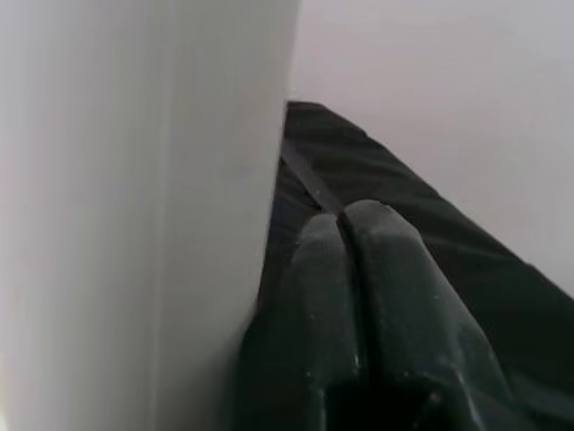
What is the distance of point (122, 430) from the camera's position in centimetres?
7.2

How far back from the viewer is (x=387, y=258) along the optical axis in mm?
67

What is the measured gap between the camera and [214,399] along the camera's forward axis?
0.217ft

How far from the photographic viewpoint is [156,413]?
0.223 ft

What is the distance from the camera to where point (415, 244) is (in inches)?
2.91

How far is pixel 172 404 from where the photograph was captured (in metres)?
0.07

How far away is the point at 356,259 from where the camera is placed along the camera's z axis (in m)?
0.07

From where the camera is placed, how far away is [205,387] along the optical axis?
2.61 inches

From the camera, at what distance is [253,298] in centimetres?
7.3
